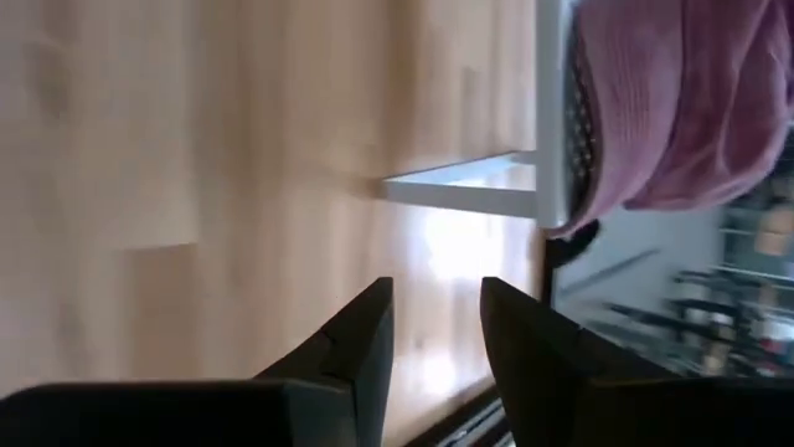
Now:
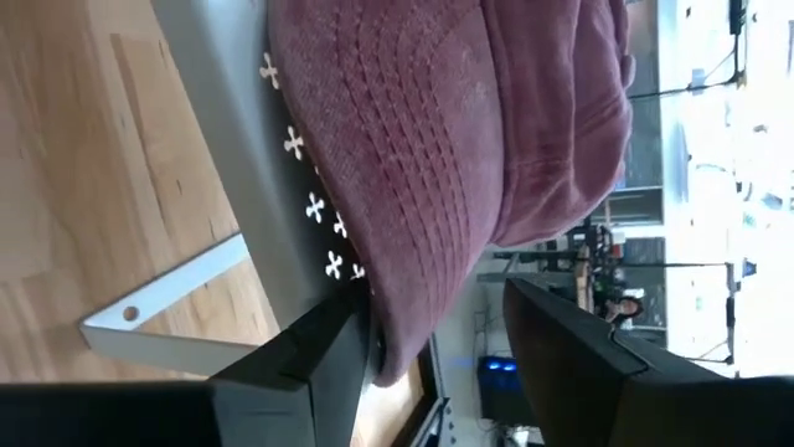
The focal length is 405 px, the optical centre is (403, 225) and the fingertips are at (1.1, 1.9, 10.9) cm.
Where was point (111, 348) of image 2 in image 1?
[405, 195]
